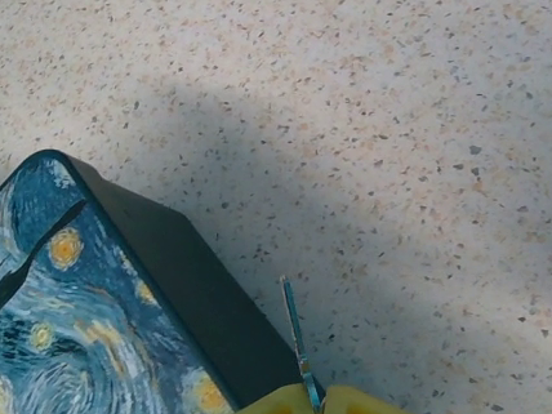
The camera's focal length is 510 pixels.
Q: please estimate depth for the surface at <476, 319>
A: 177 millimetres
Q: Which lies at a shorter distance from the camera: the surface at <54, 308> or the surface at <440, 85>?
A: the surface at <54, 308>
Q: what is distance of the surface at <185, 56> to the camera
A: 265 millimetres
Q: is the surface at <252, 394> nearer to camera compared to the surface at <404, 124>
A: yes
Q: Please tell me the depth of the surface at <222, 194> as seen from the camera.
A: 234 millimetres
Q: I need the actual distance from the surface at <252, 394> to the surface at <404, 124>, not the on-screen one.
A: 126 millimetres
